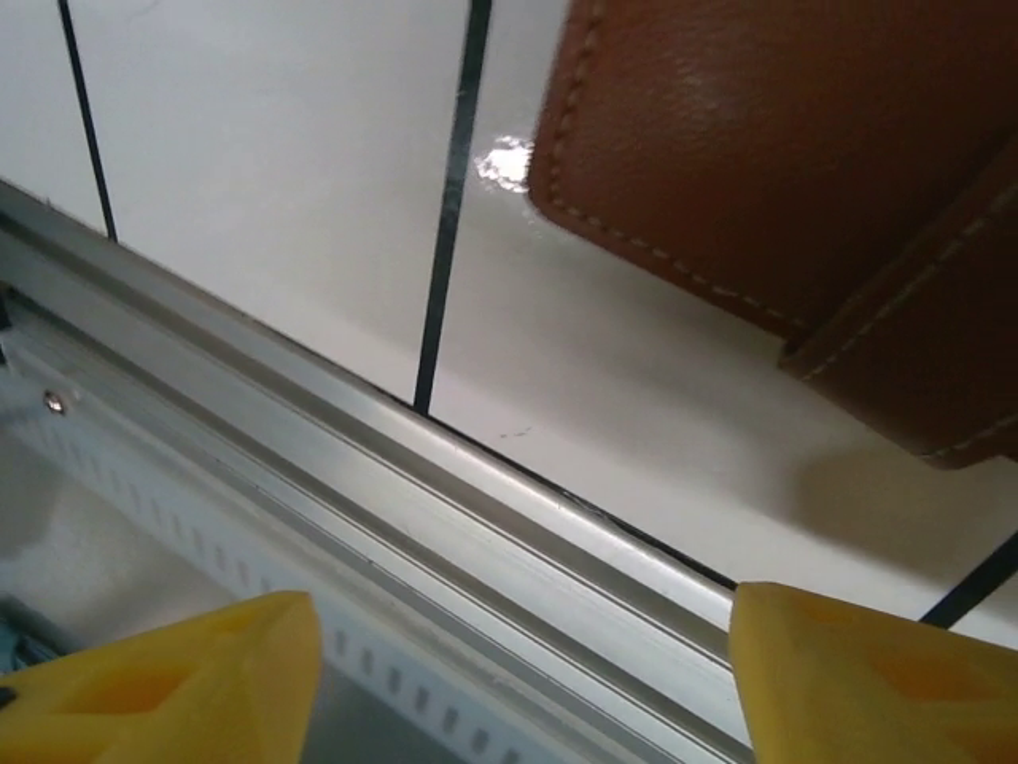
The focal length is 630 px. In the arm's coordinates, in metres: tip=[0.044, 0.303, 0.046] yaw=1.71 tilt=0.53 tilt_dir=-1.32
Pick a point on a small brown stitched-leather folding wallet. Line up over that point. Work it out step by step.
Small brown stitched-leather folding wallet: at (804, 159)
Where the gripper would land: (611, 492)
Error right in the picture ≈ 0.023 m
Error up in the picture ≈ 0.063 m
Picture right, in the arm's axes = (cos(yaw), sin(yaw)) = (cos(1.71), sin(1.71)) = (-0.139, 0.990)
Picture up, in the arm's axes = (-sin(yaw), cos(yaw)) = (-0.990, -0.139)
Move = error right · picture right + error up · picture up = 0.023 · (-0.139, 0.990) + 0.063 · (-0.990, -0.139) = (-0.066, 0.014) m
New position = tip + move = (0.044, 0.303) + (-0.066, 0.014) = (-0.022, 0.317) m
Length of the move = √((-0.066)² + 0.014²) = 0.067 m
Lined up to begin with (within 0.02 m)? 0.067 ≥ 0.02, so no
